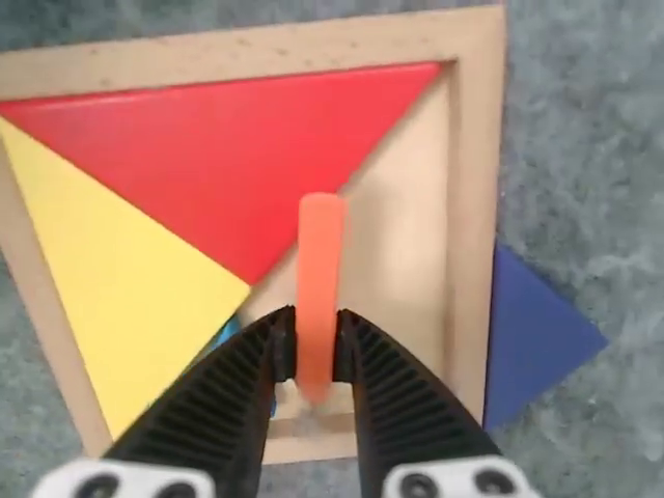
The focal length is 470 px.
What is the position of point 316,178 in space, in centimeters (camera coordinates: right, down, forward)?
(-0.3, -1.6, 11.8)

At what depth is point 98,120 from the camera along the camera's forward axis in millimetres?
111

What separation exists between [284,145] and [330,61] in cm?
2.2

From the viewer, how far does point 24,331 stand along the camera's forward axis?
0.462ft

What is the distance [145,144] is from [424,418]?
88 millimetres

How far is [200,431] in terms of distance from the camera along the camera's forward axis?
0.086 metres

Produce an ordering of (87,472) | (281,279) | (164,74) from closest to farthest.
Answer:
(87,472), (164,74), (281,279)

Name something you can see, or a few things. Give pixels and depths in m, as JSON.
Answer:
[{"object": "square wooden tray", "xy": [471, 157], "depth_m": 0.118}, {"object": "dark blue triangle", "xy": [535, 336], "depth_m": 0.140}, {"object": "yellow triangle", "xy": [125, 291], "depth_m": 0.129}, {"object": "red triangle", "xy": [228, 145], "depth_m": 0.114}]

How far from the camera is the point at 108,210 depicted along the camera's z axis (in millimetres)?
120

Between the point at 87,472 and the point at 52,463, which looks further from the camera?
the point at 52,463

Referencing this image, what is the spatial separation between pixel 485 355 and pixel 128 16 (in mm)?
132

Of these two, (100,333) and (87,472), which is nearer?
(87,472)

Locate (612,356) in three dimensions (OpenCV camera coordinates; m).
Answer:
(0.092, 0.036, 0.152)

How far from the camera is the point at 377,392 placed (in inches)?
3.78

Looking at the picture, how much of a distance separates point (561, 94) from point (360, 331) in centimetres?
7.8

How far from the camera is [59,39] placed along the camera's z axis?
11.1 centimetres

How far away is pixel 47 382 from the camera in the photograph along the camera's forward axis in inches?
5.86

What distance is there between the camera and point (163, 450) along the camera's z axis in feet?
0.265
